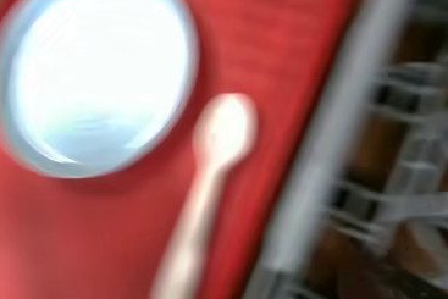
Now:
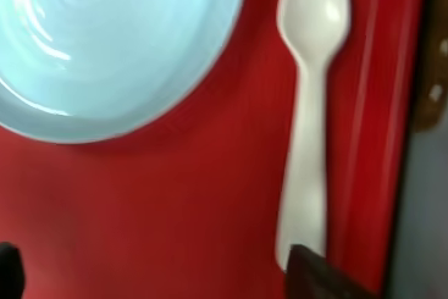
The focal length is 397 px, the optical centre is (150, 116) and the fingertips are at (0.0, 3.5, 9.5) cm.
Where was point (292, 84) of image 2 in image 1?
[191, 177]
